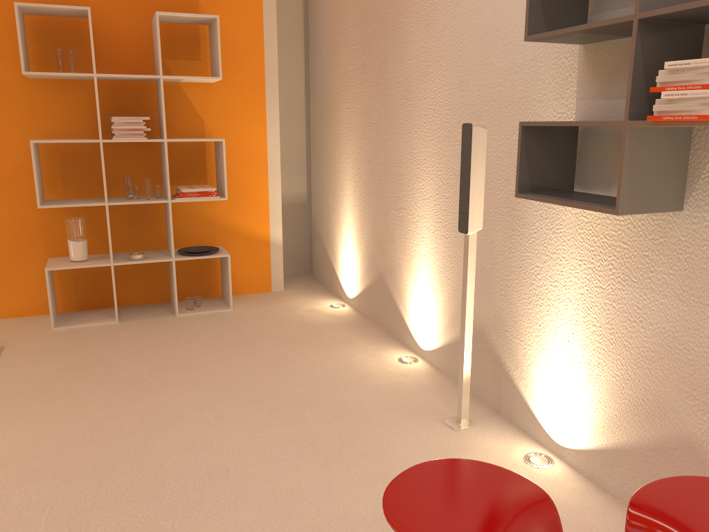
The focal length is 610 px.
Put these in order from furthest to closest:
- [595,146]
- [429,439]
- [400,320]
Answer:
1. [400,320]
2. [429,439]
3. [595,146]

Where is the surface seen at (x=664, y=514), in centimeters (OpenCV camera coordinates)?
(71, 56, 140)

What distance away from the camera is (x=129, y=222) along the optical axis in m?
4.42

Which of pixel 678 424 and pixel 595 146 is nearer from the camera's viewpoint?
pixel 678 424

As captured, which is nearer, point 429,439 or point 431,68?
point 429,439

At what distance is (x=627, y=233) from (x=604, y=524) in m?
0.98

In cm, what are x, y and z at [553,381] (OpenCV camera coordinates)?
(80, 46, 247)

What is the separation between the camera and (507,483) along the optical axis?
4.96 feet

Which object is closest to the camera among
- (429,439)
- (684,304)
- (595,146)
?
(684,304)

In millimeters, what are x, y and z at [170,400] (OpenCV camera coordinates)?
(-895, 656, 2989)

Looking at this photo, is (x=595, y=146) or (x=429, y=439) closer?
(x=595, y=146)

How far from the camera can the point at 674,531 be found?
1352 mm

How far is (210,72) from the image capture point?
4413 mm

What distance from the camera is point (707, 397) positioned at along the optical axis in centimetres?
182

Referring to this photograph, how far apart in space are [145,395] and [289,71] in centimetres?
310

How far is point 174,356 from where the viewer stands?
356 centimetres

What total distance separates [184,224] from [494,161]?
2.64m

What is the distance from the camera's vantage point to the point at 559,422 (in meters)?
2.46

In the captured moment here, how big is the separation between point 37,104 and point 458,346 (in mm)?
3146

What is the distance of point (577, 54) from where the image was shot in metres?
2.20

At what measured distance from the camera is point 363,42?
393 cm

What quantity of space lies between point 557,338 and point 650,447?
533mm

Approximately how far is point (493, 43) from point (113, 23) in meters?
2.74
